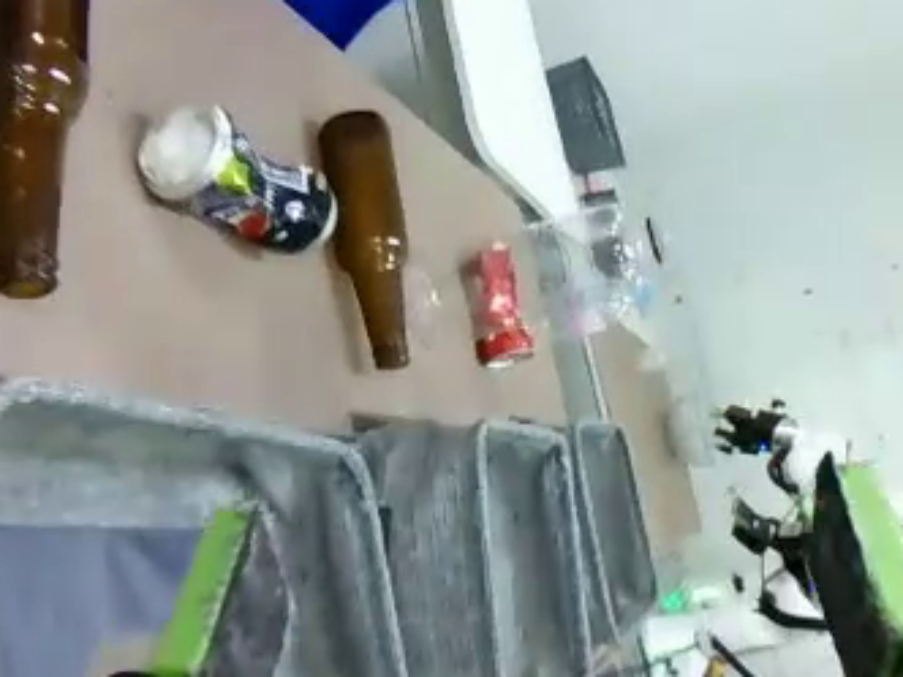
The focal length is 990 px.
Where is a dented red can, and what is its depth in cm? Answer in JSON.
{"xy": [499, 305], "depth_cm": 100.6}
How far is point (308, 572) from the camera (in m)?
0.490
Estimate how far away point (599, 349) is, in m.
2.234
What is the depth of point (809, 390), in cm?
353.0
